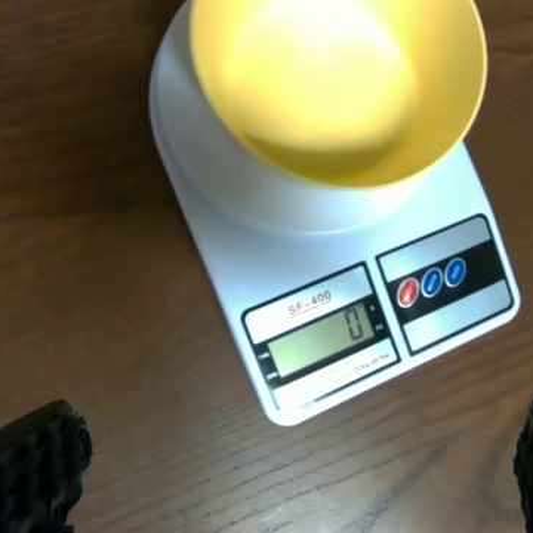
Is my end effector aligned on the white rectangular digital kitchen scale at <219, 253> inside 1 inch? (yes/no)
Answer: no
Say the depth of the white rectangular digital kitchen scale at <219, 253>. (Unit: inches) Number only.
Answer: 8.9
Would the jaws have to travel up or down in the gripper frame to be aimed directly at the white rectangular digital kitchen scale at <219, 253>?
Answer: down
